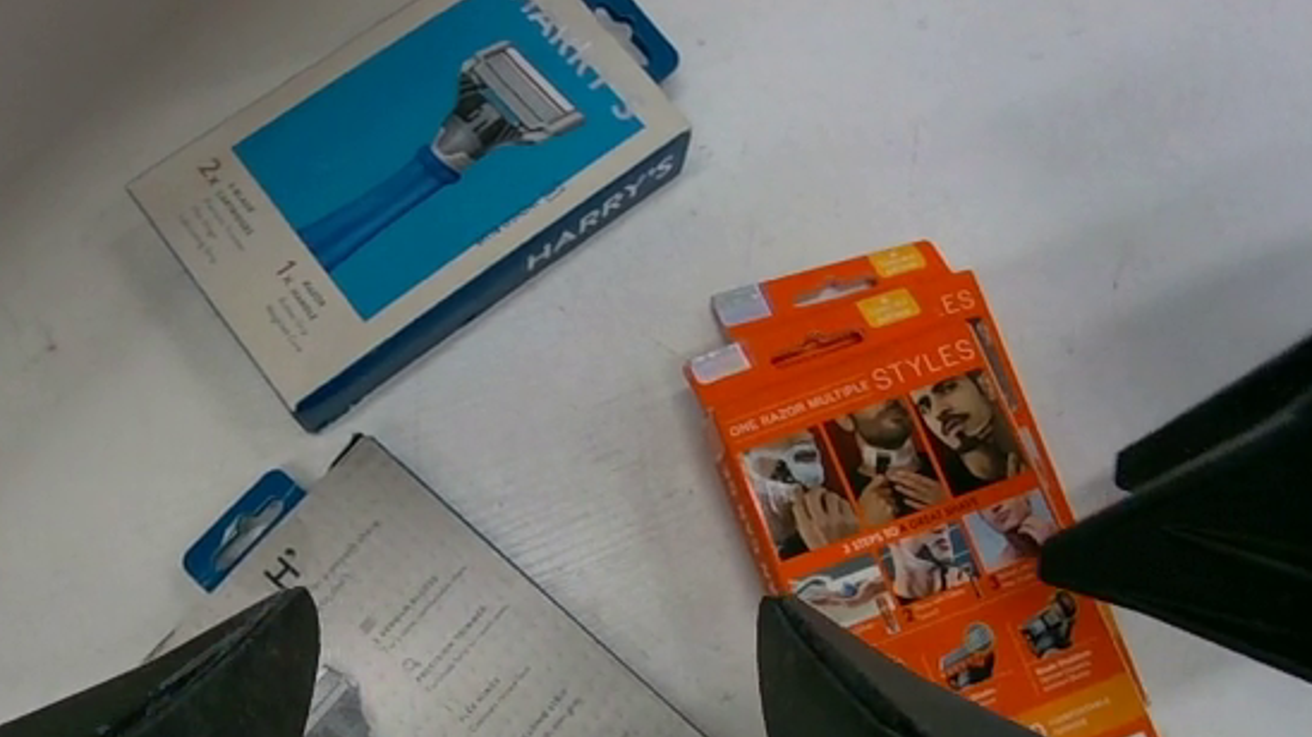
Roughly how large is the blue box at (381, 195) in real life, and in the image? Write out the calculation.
Real size ≈ 20.8 cm
Opposite edges: (218, 311), (638, 13)
Size in the image = sqrt((638 - 218)^2 + (311 - 13)^2) = 515 px
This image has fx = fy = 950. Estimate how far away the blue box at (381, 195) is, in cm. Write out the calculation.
Distance from the camera = focal length * real size / size in the image = 950 * 20.8 / 515 = 38.4 cm
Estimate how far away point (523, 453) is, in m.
0.371
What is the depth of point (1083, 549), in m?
0.250
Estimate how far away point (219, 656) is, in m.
0.110
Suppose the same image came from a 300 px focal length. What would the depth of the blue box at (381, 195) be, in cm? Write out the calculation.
Distance from the camera = focal length * real size / size in the image = 300 * 20.8 / 515 = 12.1 cm
